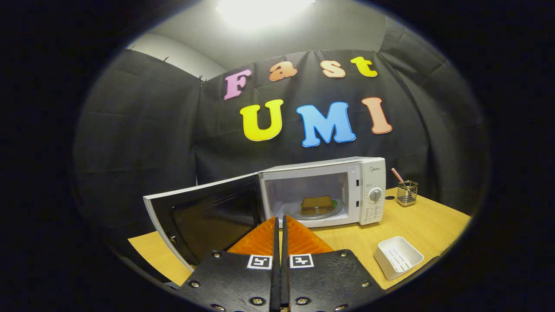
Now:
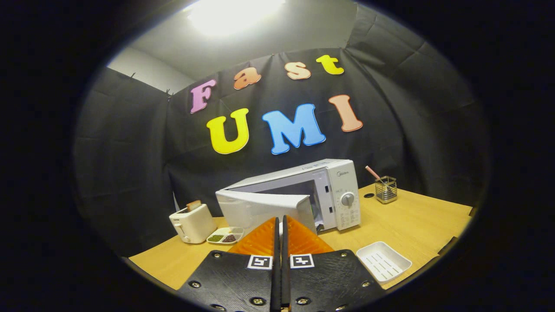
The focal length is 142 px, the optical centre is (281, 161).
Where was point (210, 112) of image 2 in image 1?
[244, 100]
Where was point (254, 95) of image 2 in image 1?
[290, 88]
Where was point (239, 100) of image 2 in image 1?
[274, 91]
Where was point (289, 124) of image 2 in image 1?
[322, 119]
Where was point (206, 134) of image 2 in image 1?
[239, 121]
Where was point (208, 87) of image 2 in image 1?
[243, 76]
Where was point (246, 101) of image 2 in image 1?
[281, 92]
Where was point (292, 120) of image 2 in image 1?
[325, 116]
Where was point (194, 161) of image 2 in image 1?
[222, 146]
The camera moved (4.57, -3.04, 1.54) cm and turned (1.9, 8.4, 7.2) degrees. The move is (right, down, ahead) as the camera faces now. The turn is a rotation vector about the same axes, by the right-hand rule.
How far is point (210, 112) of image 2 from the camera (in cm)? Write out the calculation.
Match in image 1: (244, 100)
Lens distortion: too large to triangulate
Depth ≈ 88.1 cm
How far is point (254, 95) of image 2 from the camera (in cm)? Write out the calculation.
Match in image 1: (290, 88)
Lens distortion: too large to triangulate
Depth ≈ 84.8 cm
